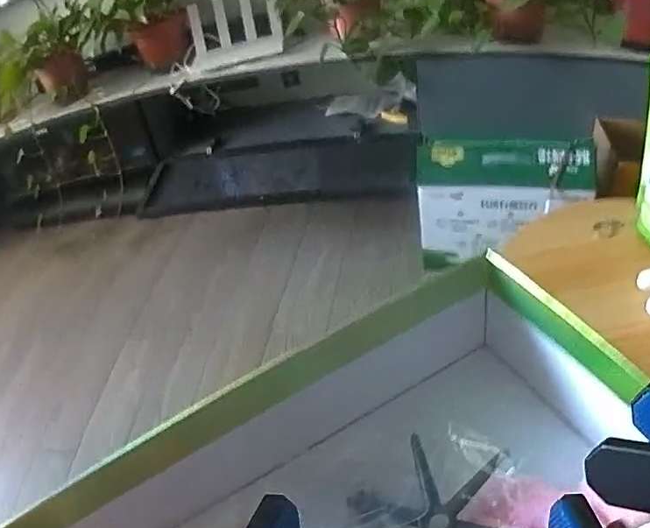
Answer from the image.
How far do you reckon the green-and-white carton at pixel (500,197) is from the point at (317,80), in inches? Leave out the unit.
27.9
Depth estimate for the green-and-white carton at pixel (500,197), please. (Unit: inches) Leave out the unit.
38.7
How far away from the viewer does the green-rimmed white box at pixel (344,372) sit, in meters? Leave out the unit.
0.245
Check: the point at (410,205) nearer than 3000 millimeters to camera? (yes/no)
Yes
